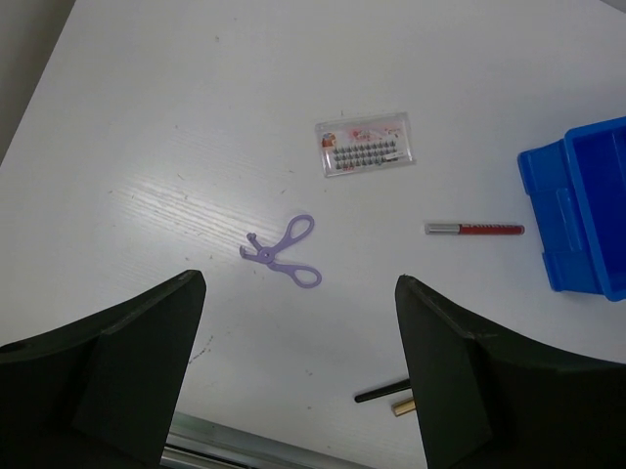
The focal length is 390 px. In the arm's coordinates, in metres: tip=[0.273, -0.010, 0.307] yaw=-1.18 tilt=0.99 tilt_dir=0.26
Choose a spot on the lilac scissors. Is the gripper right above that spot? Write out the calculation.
Lilac scissors: pixel (266, 254)
Spot straight below the gripper: (258, 275)
Error right in the image ≈ 0.008 m
Error up in the image ≈ 0.025 m
Image right, in the arm's axes = (cos(yaw), sin(yaw)) = (cos(-1.18), sin(-1.18)) = (0.381, -0.925)
Image up, in the arm's axes = (-sin(yaw), cos(yaw)) = (0.925, 0.381)
Move = error right × image right + error up × image up = 0.008 × (0.381, -0.925) + 0.025 × (0.925, 0.381) = (0.026, 0.002) m
Goal = tip + move = (0.273, -0.010) + (0.026, 0.002) = (0.299, -0.008) m
Length of the move = √(0.026² + 0.002²) = 0.026 m
Lined up (within 0.02 m)? 0.026 ≥ 0.02, so no
